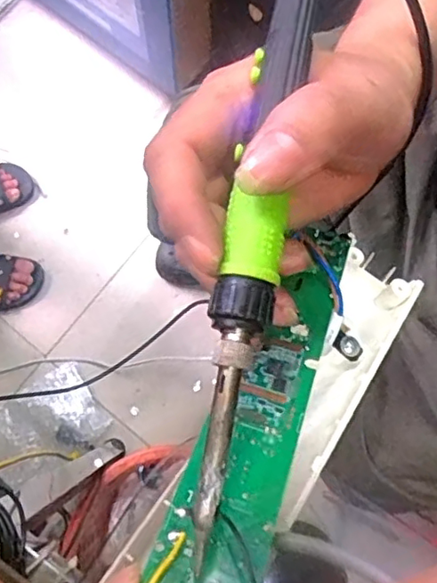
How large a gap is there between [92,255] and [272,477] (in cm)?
98.8

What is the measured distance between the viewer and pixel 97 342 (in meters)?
1.086

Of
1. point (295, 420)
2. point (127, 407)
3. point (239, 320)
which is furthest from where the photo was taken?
point (127, 407)

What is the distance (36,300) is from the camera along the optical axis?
1108 millimetres

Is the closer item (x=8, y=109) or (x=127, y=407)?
(x=127, y=407)

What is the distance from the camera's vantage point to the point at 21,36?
51.45 inches

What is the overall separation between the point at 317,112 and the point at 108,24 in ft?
3.334

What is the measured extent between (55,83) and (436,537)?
1225 millimetres

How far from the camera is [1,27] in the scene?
1275 millimetres

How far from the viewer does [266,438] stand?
220 mm

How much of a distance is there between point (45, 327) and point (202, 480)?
38.26 inches

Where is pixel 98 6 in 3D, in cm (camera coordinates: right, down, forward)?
(-22.1, -52.4, 102.3)

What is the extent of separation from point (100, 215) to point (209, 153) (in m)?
1.004

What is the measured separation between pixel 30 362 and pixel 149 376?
22.6 cm

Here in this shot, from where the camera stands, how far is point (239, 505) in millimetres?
204

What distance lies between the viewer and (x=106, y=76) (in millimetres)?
1392

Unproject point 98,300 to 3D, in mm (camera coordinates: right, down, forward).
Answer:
(-227, 15, 1098)

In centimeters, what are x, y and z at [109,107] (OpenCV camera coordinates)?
(-27.3, -45.9, 140.7)

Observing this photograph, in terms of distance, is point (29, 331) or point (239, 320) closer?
point (239, 320)

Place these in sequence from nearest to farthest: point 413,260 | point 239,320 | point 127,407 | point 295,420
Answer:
point 239,320 → point 295,420 → point 413,260 → point 127,407

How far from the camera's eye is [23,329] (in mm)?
1093

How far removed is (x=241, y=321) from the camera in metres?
0.185
